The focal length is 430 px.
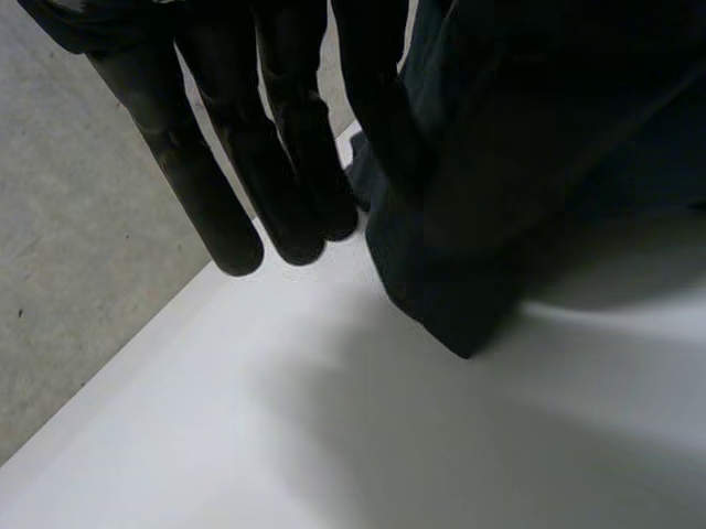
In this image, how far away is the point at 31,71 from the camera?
45.6 centimetres

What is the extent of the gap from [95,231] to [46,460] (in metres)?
0.237

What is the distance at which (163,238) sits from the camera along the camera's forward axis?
1.731 ft

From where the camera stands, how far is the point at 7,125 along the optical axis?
445 millimetres

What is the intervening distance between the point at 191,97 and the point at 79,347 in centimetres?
32.7

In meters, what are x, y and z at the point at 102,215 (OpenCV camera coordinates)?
(-0.288, -0.060, 0.491)

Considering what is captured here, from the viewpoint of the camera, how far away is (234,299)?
0.441 metres

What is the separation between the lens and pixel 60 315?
1.536 feet

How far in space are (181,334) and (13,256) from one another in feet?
0.638

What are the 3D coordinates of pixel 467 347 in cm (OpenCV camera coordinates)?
(6.6, 4.6, 25.2)

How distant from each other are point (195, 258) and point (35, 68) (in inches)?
10.25

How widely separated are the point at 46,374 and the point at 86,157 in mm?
242

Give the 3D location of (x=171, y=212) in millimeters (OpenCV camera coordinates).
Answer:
(-225, -69, 533)

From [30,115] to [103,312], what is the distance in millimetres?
224

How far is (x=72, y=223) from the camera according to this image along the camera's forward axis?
1.560ft

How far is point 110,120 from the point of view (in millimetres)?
497

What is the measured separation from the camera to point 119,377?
1.457 ft

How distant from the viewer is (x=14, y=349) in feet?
1.464
